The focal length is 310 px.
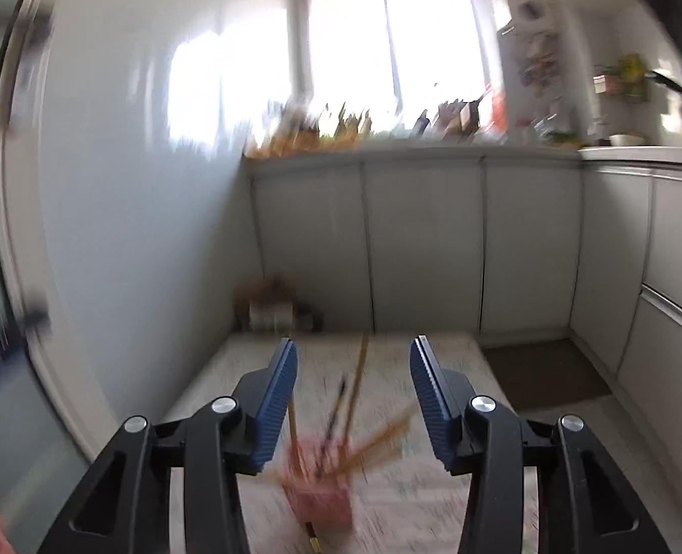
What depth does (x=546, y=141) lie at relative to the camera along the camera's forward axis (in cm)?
99.7

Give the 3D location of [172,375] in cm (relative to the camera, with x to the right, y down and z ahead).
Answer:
(-38.7, 22.6, 60.7)

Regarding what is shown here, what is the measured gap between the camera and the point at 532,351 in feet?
3.29

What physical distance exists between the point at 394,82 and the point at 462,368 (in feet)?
4.82

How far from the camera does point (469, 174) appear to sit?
89.1 cm

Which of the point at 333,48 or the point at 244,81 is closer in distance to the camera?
the point at 244,81

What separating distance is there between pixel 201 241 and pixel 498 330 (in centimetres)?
103.9

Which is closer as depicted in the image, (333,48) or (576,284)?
(576,284)

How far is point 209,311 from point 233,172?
446 millimetres

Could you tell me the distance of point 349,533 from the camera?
26.9cm

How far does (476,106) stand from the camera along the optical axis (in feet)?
4.08

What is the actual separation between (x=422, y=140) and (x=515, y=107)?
56.1 cm

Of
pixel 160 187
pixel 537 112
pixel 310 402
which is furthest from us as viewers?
pixel 537 112

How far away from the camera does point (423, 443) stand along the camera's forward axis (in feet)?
1.30

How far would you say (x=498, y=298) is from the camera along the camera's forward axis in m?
1.00

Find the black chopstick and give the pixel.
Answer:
(317, 547)

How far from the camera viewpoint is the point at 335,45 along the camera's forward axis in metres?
1.39

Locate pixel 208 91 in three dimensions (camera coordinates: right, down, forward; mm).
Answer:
(-395, -536, 729)
